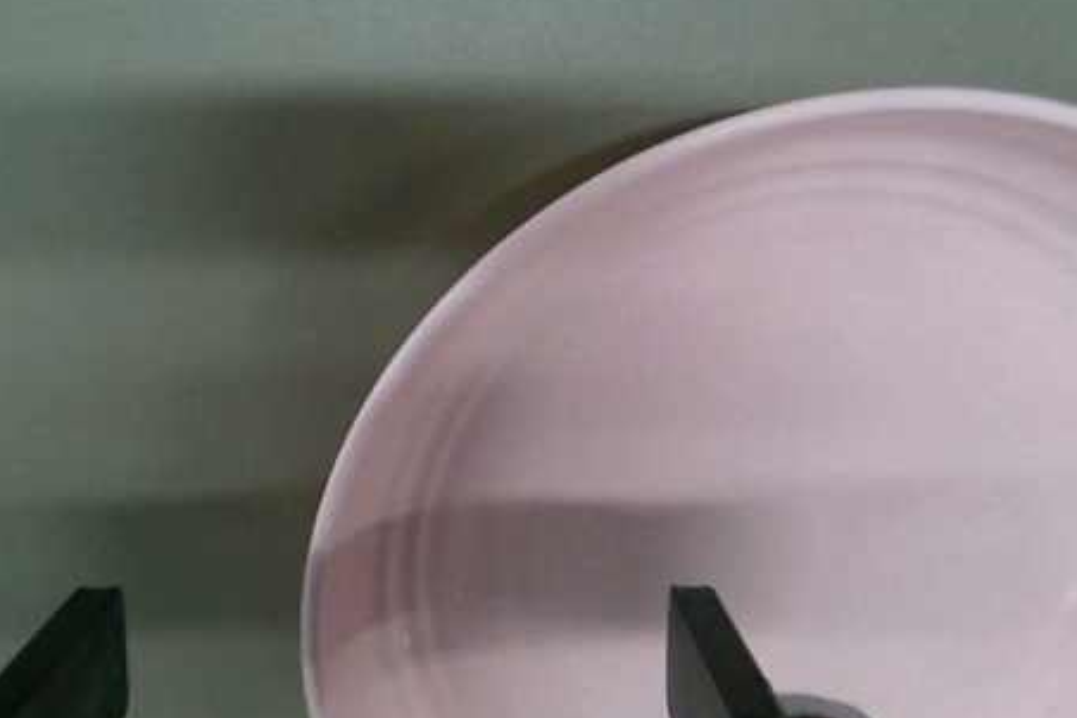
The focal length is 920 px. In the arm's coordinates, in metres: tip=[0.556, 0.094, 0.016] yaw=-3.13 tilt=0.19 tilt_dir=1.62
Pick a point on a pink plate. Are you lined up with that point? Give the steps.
Pink plate: pixel (854, 362)
Spot straight below the gripper: (402, 568)
Gap right in the picture: about 0.084 m
Gap up in the picture: about 0.038 m
Picture right, in the arm's axes = (cos(yaw), sin(yaw)) = (cos(-3.13), sin(-3.13)) = (-1.000, -0.012)
Picture up, in the arm's axes = (-sin(yaw), cos(yaw)) = (0.012, -1.000)
Move = gap right * picture right + gap up * picture up = 0.084 * (-1.000, -0.012) + 0.038 * (0.012, -1.000) = (-0.084, -0.039) m
Goal = tip + move = (0.556, 0.094) + (-0.084, -0.039) = (0.472, 0.055) m
Length of the move = sqrt((-0.084)^2 + (-0.039)^2) = 0.093 m
Lined up (within 0.02 m)? 0.093 >= 0.02, so no
